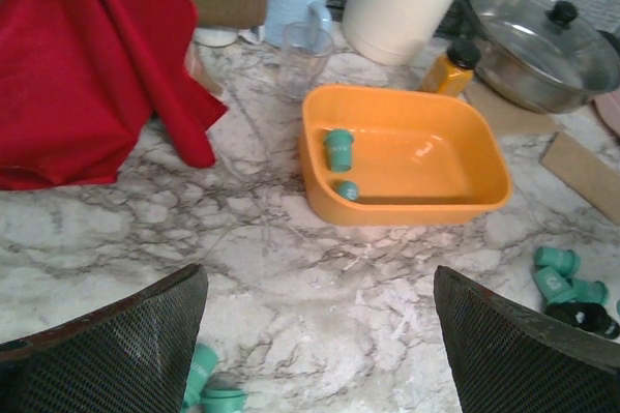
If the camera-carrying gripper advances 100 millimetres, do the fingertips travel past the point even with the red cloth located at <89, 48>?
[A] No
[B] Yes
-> A
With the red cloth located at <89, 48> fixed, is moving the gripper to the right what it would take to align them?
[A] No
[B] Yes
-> A
